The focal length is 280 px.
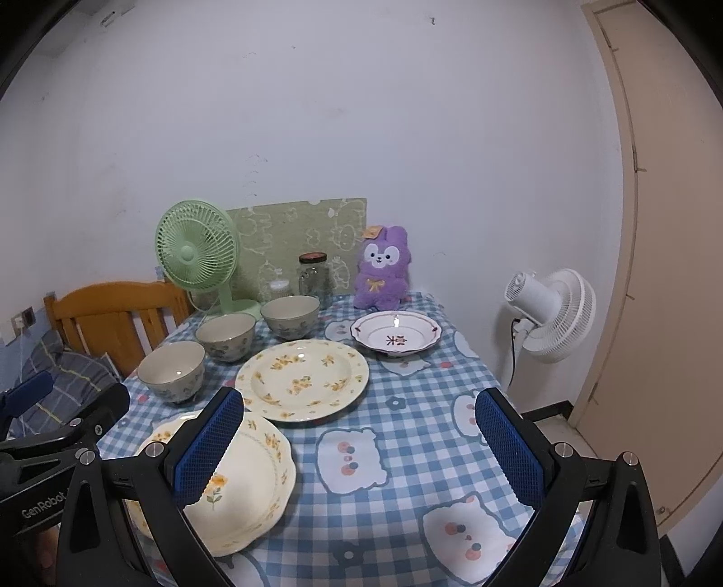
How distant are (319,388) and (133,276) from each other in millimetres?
810

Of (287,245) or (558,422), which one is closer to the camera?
(287,245)

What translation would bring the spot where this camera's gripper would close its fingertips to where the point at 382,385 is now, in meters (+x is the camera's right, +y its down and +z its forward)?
(0.036, 0.080, 0.292)

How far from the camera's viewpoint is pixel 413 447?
30.6 cm

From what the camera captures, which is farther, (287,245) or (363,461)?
(287,245)

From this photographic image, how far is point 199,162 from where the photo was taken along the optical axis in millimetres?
617

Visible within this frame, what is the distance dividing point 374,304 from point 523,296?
0.396 meters

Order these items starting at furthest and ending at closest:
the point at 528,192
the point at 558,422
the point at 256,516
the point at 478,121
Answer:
the point at 558,422 > the point at 528,192 > the point at 478,121 > the point at 256,516

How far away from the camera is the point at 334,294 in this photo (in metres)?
0.795

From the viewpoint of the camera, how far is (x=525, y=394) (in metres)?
1.040

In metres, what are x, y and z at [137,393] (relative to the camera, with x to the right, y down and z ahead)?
(-0.413, 0.154, 0.379)

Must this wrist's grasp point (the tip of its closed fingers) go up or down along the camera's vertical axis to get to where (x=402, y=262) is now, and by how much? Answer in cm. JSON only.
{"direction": "up", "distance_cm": 15.5}

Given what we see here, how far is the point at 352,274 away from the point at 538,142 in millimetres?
756

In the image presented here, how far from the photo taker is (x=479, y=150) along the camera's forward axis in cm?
65.5

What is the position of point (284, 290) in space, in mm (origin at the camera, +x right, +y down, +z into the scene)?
(-194, -53, 708)

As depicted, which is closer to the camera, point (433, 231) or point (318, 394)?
point (318, 394)

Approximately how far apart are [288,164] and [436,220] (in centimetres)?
43.4

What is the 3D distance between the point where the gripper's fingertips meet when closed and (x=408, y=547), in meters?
0.195

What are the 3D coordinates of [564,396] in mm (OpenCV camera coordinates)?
(1033, 433, 1074)

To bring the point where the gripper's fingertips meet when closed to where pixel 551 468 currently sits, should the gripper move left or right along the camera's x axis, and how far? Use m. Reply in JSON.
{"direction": "right", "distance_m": 0.053}

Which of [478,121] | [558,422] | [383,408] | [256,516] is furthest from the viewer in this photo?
[558,422]

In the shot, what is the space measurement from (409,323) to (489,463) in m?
0.361

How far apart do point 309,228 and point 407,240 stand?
272mm

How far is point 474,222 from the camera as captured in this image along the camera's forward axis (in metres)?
0.738

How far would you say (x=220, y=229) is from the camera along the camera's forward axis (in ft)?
1.657

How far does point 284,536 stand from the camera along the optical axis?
7.72 inches

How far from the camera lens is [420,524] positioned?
0.682ft
